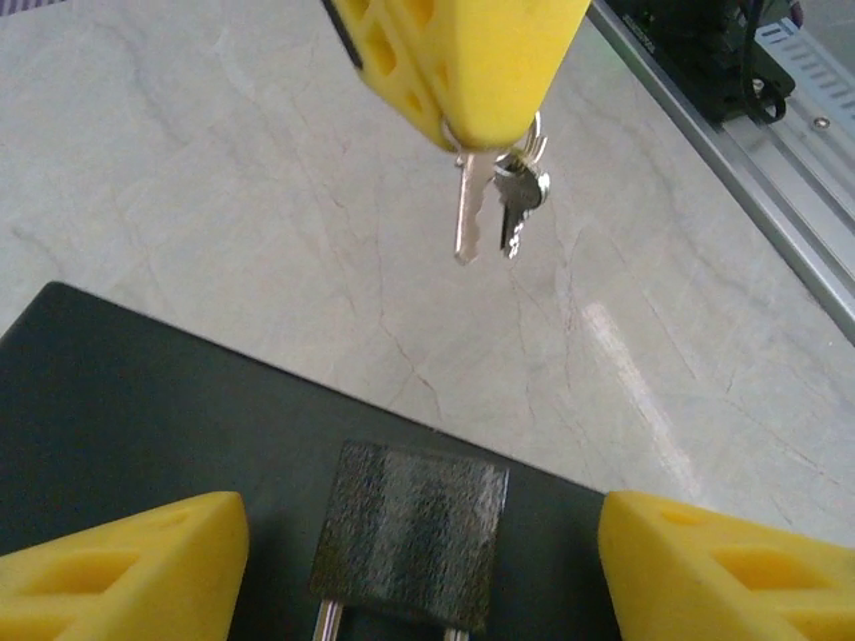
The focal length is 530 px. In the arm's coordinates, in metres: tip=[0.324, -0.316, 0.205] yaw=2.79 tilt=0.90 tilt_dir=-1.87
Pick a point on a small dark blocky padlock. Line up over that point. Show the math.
Small dark blocky padlock: pixel (412, 514)
Where the gripper would land: (424, 520)
Error right in the image ≈ -0.003 m
Error up in the image ≈ 0.001 m
Image right, in the arm's axes = (cos(yaw), sin(yaw)) = (cos(2.79), sin(2.79)) = (-0.939, 0.344)
Image up, in the arm's axes = (-sin(yaw), cos(yaw)) = (-0.344, -0.939)
Move = error right × image right + error up × image up = -0.003 × (-0.939, 0.344) + 0.001 × (-0.344, -0.939) = (0.002, -0.002) m
Target = tip + move = (0.324, -0.316) + (0.002, -0.002) = (0.326, -0.318) m
Distance to move = √(0.002² + (-0.002)²) = 0.003 m
Lined up to begin with (within 0.02 m)? 0.003 < 0.02, so yes
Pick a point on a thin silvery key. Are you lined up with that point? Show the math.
Thin silvery key: pixel (468, 214)
Where the gripper would land: (424, 520)
Error right in the image ≈ 0.011 m
Error up in the image ≈ 0.058 m
Image right, in the arm's axes = (cos(yaw), sin(yaw)) = (cos(2.79), sin(2.79)) = (-0.939, 0.344)
Image up, in the arm's axes = (-sin(yaw), cos(yaw)) = (-0.344, -0.939)
Move = error right × image right + error up × image up = 0.011 × (-0.939, 0.344) + 0.058 × (-0.344, -0.939) = (-0.030, -0.051) m
Target = tip + move = (0.324, -0.316) + (-0.030, -0.051) = (0.294, -0.367) m
Distance to move = √((-0.030)² + (-0.051)²) = 0.059 m
Lined up (within 0.02 m)? 0.059 ≥ 0.02, so no
